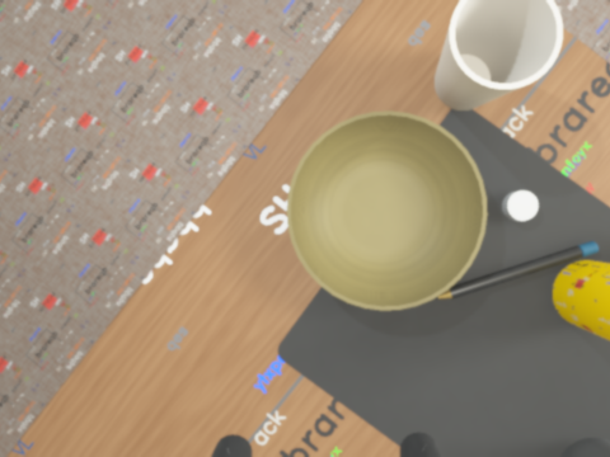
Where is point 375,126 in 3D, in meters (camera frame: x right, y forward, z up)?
(0.054, 0.325, 0.078)

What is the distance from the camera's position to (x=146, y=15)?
1275mm

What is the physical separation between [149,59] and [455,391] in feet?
4.132

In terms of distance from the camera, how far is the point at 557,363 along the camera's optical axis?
34.1 centimetres

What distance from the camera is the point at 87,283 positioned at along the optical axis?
4.281 feet

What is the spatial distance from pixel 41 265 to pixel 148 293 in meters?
1.148

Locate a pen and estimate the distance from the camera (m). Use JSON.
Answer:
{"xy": [520, 271], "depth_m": 0.332}

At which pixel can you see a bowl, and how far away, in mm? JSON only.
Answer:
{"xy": [386, 210], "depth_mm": 346}

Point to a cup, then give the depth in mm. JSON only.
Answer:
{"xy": [496, 50], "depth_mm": 316}

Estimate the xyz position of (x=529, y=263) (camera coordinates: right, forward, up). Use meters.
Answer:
(0.178, 0.334, -0.028)

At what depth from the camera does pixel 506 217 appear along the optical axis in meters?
0.342

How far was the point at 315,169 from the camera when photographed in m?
0.334

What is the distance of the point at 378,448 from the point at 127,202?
1130mm

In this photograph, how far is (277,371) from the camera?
36.1cm

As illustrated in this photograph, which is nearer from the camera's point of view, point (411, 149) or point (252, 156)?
point (411, 149)

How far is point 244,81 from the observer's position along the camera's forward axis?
1.254 m

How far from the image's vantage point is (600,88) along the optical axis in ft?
1.098

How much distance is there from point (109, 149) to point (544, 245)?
124.5 cm

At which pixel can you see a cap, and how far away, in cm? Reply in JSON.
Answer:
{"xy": [520, 206], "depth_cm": 32.9}
